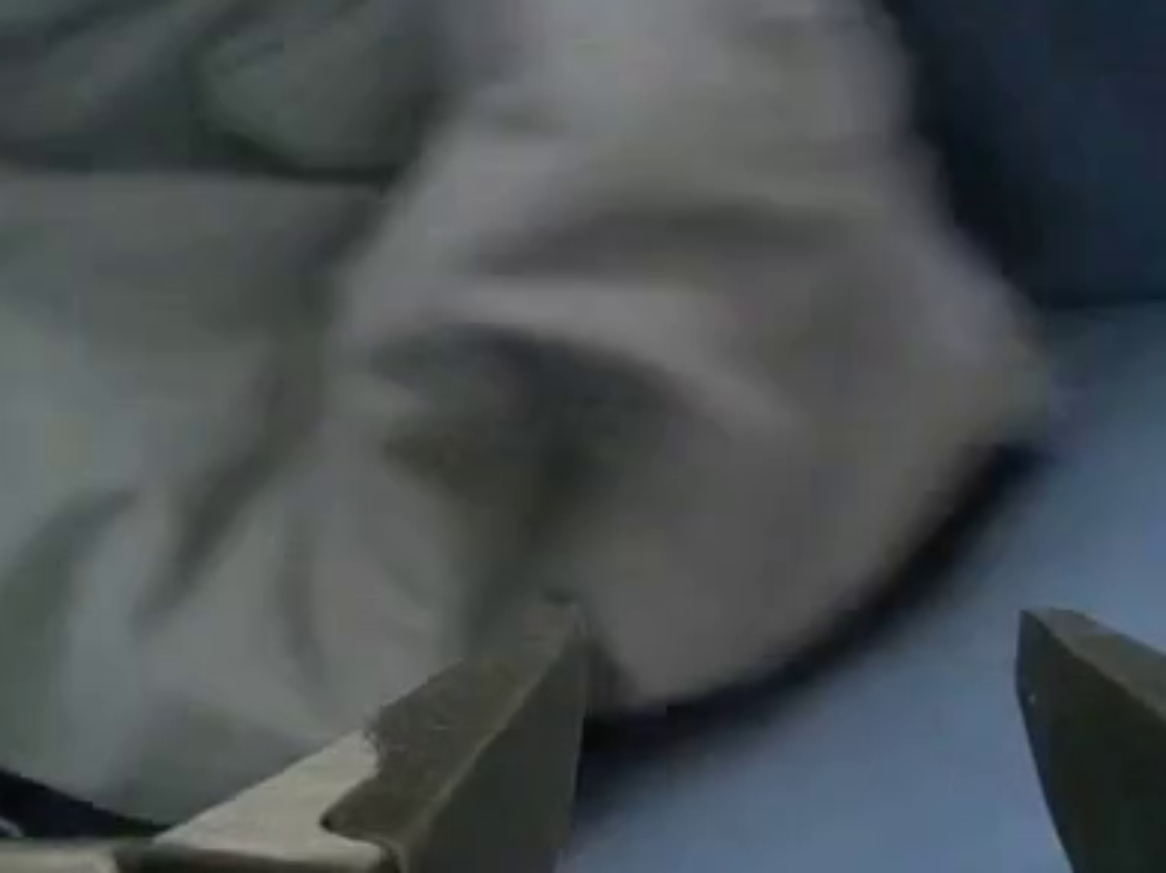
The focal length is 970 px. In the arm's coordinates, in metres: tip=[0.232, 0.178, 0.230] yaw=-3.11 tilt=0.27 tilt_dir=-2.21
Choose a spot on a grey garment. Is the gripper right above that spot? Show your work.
Grey garment: pixel (485, 207)
Going straight down, the gripper lands at: (700, 523)
Error right in the image ≈ -0.040 m
Error up in the image ≈ 0.061 m
Image right, in the arm's axes = (cos(yaw), sin(yaw)) = (cos(-3.11), sin(-3.11)) = (-1.000, -0.032)
Image up, in the arm's axes = (-sin(yaw), cos(yaw)) = (0.032, -1.000)
Move = error right × image right + error up × image up = -0.040 × (-1.000, -0.032) + 0.061 × (0.032, -1.000) = (0.042, -0.060) m
Goal = tip + move = (0.232, 0.178) + (0.042, -0.060) = (0.274, 0.118) m
Length of the move = √(0.042² + (-0.060)²) = 0.073 m
Lined up (within 0.02 m)? 0.073 ≥ 0.02, so no
